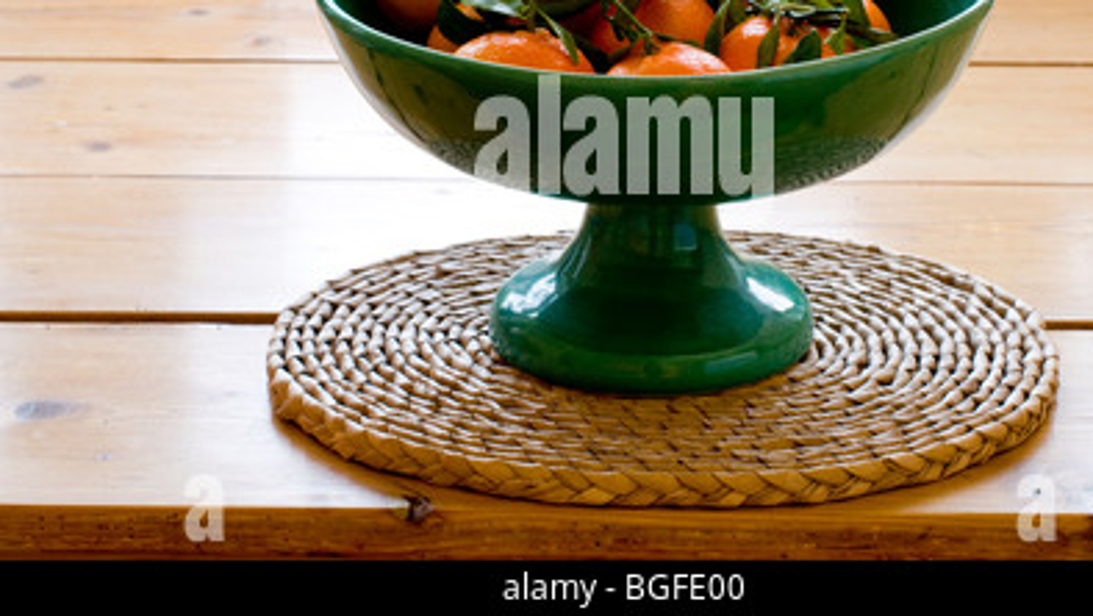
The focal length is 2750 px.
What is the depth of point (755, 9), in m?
1.155
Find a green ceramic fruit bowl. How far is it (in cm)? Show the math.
Location: (669, 162)
Edges: (436, 156), (969, 56)
Apparent span = sqrt((969 - 436)**2 + (156 - 56)**2) = 542 px
Real span ~ 22.0 cm
Depth = focal length * real span / apparent span = 2750 * 22.0 / 542 = 111.6 cm
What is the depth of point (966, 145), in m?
1.491
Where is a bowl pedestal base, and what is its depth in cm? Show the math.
Location: (650, 306)
Edges: (495, 306), (808, 309)
Apparent span = sqrt((808 - 495)**2 + (309 - 306)**2) = 313 px
Real span ~ 13.6 cm
Depth = focal length * real span / apparent span = 2750 * 13.6 / 313 = 119.5 cm
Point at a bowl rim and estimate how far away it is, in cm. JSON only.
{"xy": [658, 81], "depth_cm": 105.4}
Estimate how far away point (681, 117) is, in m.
1.058
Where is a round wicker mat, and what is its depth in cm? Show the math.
Location: (703, 450)
Edges: (270, 384), (1052, 389)
Apparent span = sqrt((1052 - 270)**2 + (389 - 384)**2) = 782 px
Real span ~ 33.2 cm
Depth = focal length * real span / apparent span = 2750 * 33.2 / 782 = 116.8 cm
